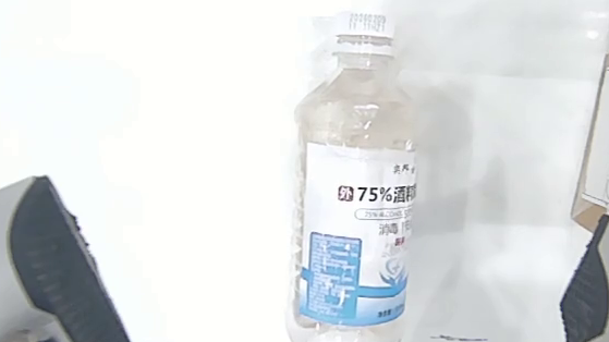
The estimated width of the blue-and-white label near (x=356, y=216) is 52 millimetres.
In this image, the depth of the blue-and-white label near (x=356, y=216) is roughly 252 millimetres.
